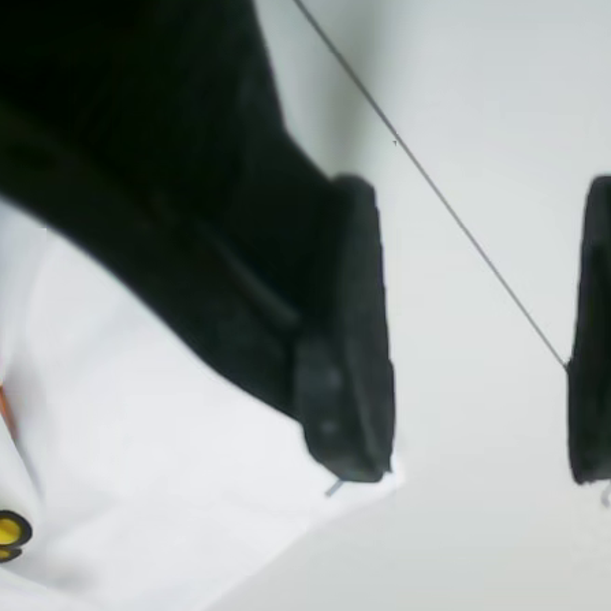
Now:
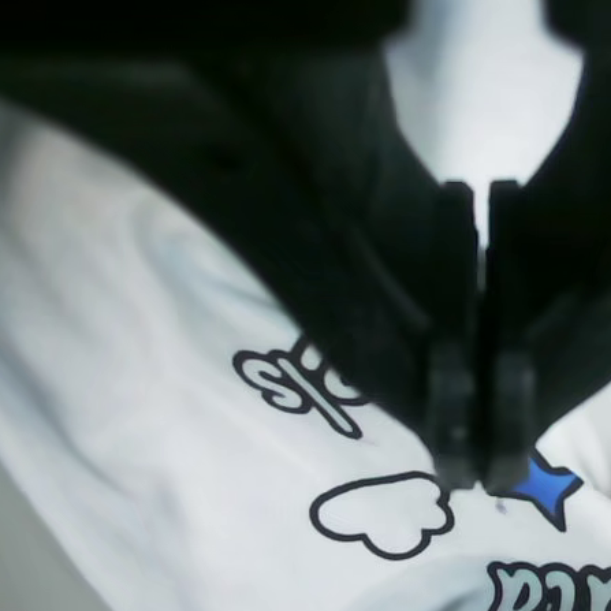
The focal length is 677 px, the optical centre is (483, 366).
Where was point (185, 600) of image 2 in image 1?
out of view
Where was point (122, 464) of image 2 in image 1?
out of view
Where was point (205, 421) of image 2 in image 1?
out of view
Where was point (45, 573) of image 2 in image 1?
out of view
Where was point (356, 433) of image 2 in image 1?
out of view
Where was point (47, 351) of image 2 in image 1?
out of view
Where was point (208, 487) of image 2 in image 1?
out of view
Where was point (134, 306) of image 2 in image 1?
out of view
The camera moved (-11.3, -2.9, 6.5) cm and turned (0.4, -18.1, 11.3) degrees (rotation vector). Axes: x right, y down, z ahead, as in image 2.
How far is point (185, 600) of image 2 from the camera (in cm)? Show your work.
In image 1: out of view, so can't triangulate
Depth by eye ≈ 20.1 cm
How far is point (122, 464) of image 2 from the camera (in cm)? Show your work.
In image 1: out of view, so can't triangulate
Depth by eye ≈ 18.3 cm
